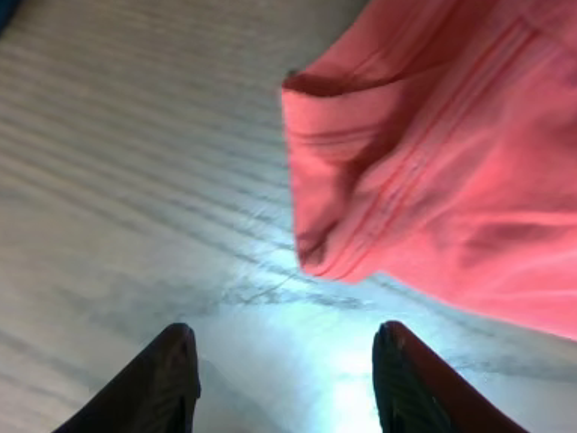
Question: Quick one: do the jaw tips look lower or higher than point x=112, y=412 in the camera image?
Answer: The jaw tips are higher in the camera image.

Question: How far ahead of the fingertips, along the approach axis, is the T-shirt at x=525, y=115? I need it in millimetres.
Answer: I'd say 68 mm.

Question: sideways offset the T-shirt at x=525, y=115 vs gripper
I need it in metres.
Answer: 0.072 m to the right to line up with the T-shirt at x=525, y=115.

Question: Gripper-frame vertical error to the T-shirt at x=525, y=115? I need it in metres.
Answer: For the arm to point straight at the T-shirt at x=525, y=115, its up/down shift in the end effector's frame is 0.024 m up.

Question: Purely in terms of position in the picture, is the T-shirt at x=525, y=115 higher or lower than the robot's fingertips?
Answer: The T-shirt at x=525, y=115 is higher in the picture.

